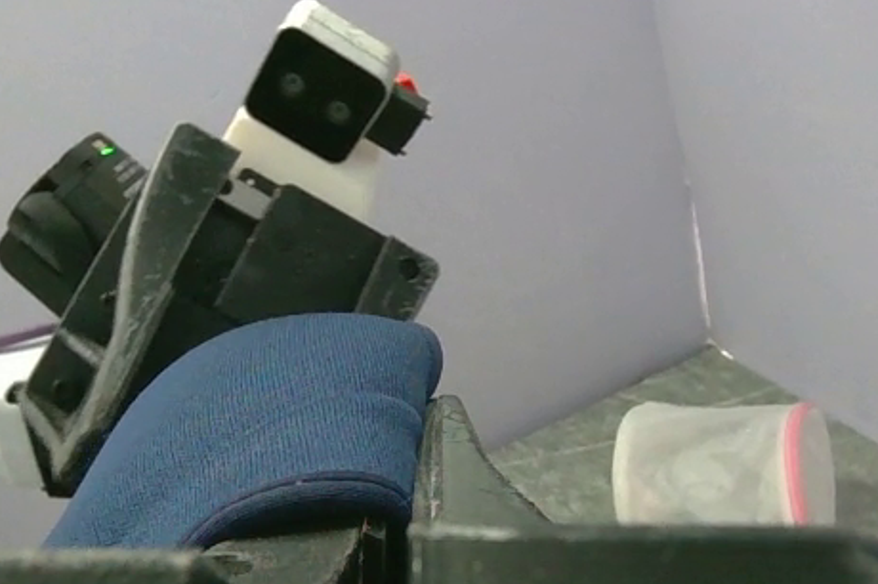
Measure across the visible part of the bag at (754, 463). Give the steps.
Physical size ≈ 16.0 cm
Edges: (613, 463), (831, 463)
Size in the image = 831 - 613 = 218 px
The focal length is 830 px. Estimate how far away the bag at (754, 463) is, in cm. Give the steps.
Distance from the camera = focal length * physical size / size in the image = 830 * 16.0 / 218 = 60.9 cm
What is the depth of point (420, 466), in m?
0.105
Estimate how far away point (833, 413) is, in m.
0.836
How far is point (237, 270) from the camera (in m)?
0.269
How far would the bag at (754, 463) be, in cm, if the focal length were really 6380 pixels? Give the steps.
Distance from the camera = focal length * physical size / size in the image = 6380 * 16.0 / 218 = 468.3 cm
